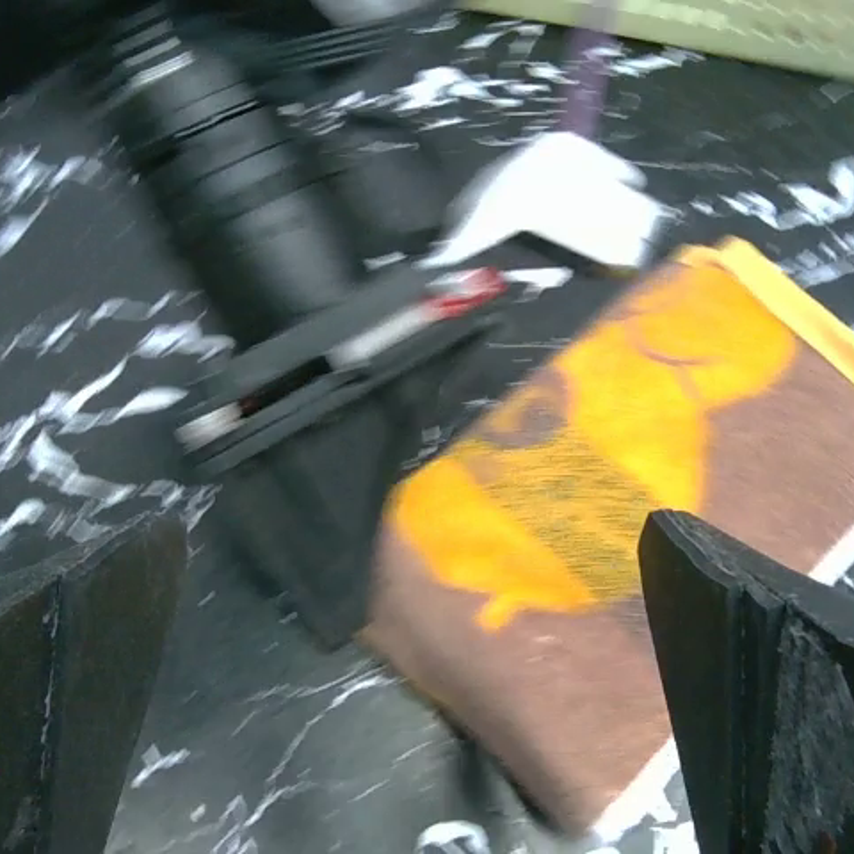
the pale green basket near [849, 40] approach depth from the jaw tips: 34 cm
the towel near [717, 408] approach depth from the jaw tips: 12 cm
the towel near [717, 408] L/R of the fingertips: Right
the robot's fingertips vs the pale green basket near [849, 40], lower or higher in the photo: Lower
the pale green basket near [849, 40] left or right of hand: Right
